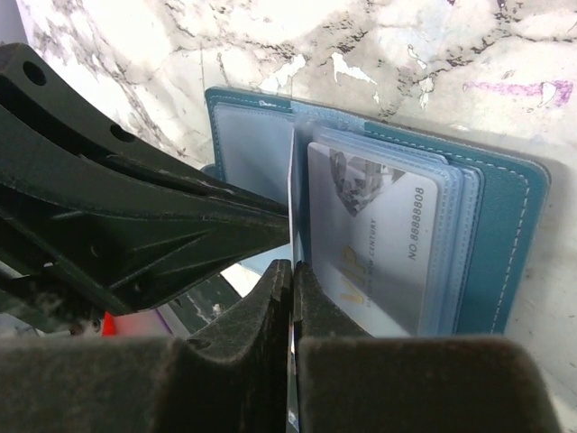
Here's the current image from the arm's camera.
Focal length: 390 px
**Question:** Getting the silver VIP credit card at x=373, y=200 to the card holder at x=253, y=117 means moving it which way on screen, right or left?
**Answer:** Left.

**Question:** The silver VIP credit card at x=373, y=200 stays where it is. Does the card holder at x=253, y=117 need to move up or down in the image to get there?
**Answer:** Down.

